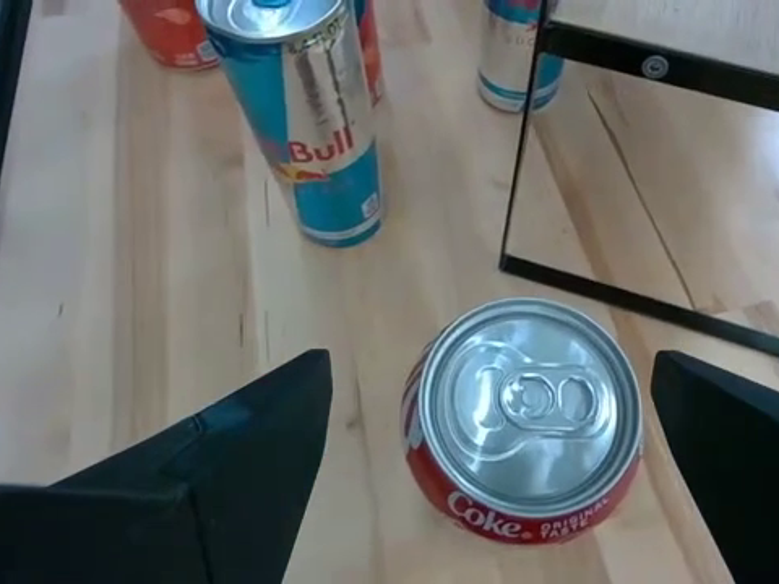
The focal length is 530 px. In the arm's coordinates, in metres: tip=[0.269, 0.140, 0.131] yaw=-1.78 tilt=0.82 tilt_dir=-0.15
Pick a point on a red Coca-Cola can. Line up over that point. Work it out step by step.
Red Coca-Cola can: at (521, 412)
Where the gripper would land: (505, 399)
Gap right in the picture ≈ 0.004 m
Gap up in the picture ≈ -0.003 m
Picture right, in the arm's axes = (cos(yaw), sin(yaw)) = (cos(-1.78), sin(-1.78)) = (-0.208, -0.978)
Picture up, in the arm's axes = (-sin(yaw), cos(yaw)) = (0.978, -0.208)
Move = gap right × picture right + gap up × picture up = 0.004 × (-0.208, -0.978) + (-0.003) × (0.978, -0.208) = (-0.004, -0.003) m
New position = tip + move = (0.269, 0.140) + (-0.004, -0.003) = (0.265, 0.137) m
Length of the move = √((-0.004)² + (-0.003)²) = 0.005 m
Lined up before the move (within 0.02 m)? 0.005 < 0.02, so yes
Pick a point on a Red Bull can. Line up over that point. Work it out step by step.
Red Bull can: at (284, 41)
Where the gripper would land: (505, 399)
Gap right in the picture ≈ -0.069 m
Gap up in the picture ≈ 0.118 m
Picture right, in the arm's axes = (cos(yaw), sin(yaw)) = (cos(-1.78), sin(-1.78)) = (-0.208, -0.978)
Picture up, in the arm's axes = (-sin(yaw), cos(yaw)) = (0.978, -0.208)
Move = gap right × picture right + gap up × picture up = -0.069 × (-0.208, -0.978) + 0.118 × (0.978, -0.208) = (0.130, 0.043) m
New position = tip + move = (0.269, 0.140) + (0.130, 0.043) = (0.399, 0.183) m
Length of the move = √(0.130² + 0.043²) = 0.137 m
Lined up before the move (within 0.02 m)? 0.137 ≥ 0.02, so no
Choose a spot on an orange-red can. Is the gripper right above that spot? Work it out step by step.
Orange-red can: at (176, 42)
Where the gripper would land: (505, 399)
Gap right in the picture ≈ -0.193 m
Gap up in the picture ≈ 0.247 m
Picture right, in the arm's axes = (cos(yaw), sin(yaw)) = (cos(-1.78), sin(-1.78)) = (-0.208, -0.978)
Picture up, in the arm's axes = (-sin(yaw), cos(yaw)) = (0.978, -0.208)
Move = gap right × picture right + gap up × picture up = -0.193 × (-0.208, -0.978) + 0.247 × (0.978, -0.208) = (0.282, 0.137) m
New position = tip + move = (0.269, 0.140) + (0.282, 0.137) = (0.551, 0.277) m
Length of the move = √(0.282² + 0.137²) = 0.314 m
Lined up (within 0.02 m)? 0.314 ≥ 0.02, so no
